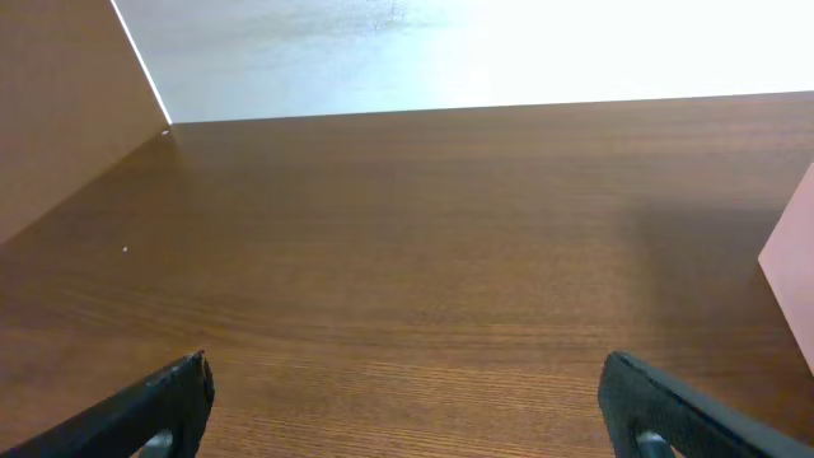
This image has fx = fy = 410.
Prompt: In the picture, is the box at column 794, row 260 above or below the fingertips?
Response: above

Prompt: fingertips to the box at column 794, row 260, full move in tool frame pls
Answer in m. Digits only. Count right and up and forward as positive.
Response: 0.246, -0.059, 0.155

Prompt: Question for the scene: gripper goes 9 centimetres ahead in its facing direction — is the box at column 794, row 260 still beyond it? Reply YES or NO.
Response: YES

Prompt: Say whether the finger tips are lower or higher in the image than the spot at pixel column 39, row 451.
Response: higher

